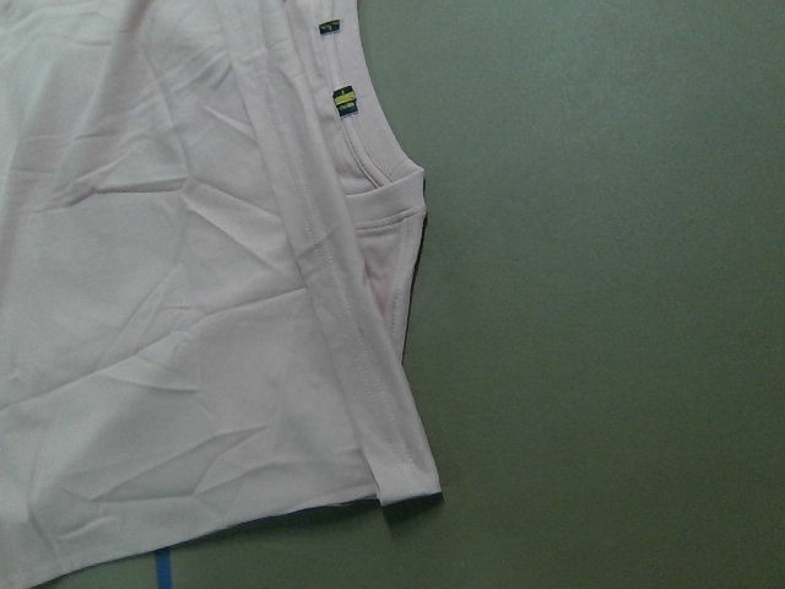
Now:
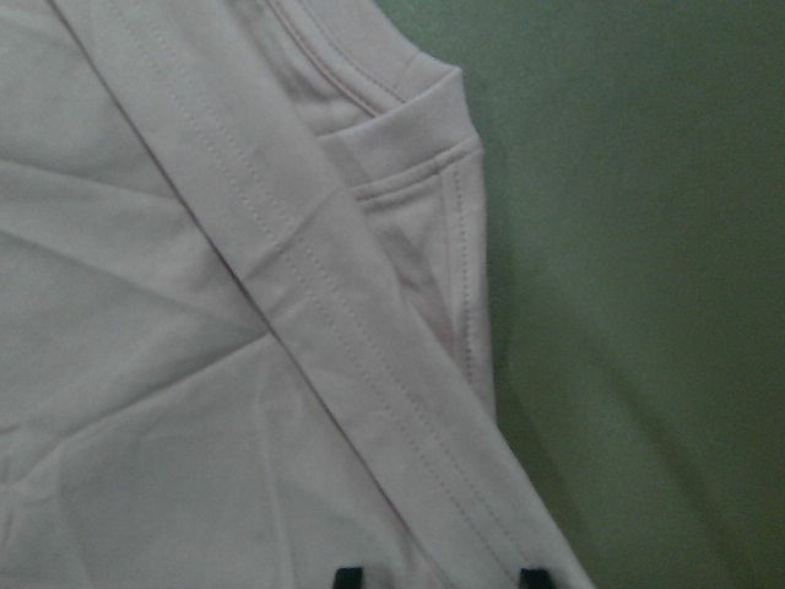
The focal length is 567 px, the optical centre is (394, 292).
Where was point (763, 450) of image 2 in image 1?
[543, 406]
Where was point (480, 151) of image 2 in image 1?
[422, 213]
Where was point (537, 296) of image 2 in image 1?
[437, 293]
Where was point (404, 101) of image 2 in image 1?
[391, 182]
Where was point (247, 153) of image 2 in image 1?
[312, 199]
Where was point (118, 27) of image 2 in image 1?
[273, 133]
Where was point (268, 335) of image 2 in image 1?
[304, 288]
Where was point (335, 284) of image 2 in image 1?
[335, 267]
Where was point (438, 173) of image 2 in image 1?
[400, 221]
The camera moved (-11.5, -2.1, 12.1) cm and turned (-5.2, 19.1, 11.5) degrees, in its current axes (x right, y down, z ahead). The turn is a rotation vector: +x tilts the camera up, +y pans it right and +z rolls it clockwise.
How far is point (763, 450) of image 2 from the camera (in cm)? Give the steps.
Same point in image 1: (543, 406)
Lens distortion: small
Corrected for the turn = (543, 406) rotated by (5.2, -19.1, -11.5) degrees = (365, 338)
Parallax in x = 365 - 763 = -398 px
Pixels from centre = 365 - 394 = -29 px
Depth = (focal length * move right - pixels from centre * move ahead) / parallax = (567 * (-11.5) - (-29) * 12.1) / (-398) = (-6520.5 - (-350.9)) / (-398) = -6169.6 / (-398) = 15.5 cm
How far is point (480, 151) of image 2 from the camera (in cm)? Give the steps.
Same point in image 1: (422, 213)
Lens distortion: small
Corrected for the turn = (422, 213) rotated by (5.2, -19.1, -11.5) degrees = (205, 170)
Parallax in x = 205 - 480 = -275 px
Pixels from centre = 205 - 394 = -189 px
Depth = (focal length * move right - pixels from centre * move ahead) / parallax = (567 * (-11.5) - (-189) * 12.1) / (-275) = (-6520.5 - (-2286.9)) / (-275) = -4233.6 / (-275) = 15.4 cm
